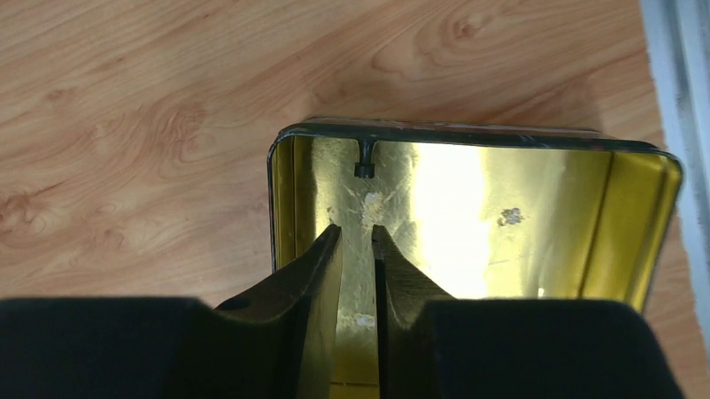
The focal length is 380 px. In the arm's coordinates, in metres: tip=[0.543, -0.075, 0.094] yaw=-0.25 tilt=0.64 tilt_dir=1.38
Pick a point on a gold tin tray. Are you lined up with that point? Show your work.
Gold tin tray: at (525, 211)
Where the gripper would land, going straight down: (366, 193)
Error right in the picture ≈ 0.089 m
Error up in the picture ≈ -0.009 m
Picture right, in the arm's axes = (cos(yaw), sin(yaw)) = (cos(-0.25), sin(-0.25)) = (0.969, -0.247)
Picture up, in the arm's axes = (-sin(yaw), cos(yaw)) = (0.247, 0.969)
Move = error right × picture right + error up × picture up = 0.089 × (0.969, -0.247) + (-0.009) × (0.247, 0.969) = (0.084, -0.031) m
Target = tip + move = (0.543, -0.075) + (0.084, -0.031) = (0.627, -0.106) m
Length of the move = √(0.084² + (-0.031)²) = 0.090 m
Lined up (within 0.02 m)? 0.090 ≥ 0.02, so no
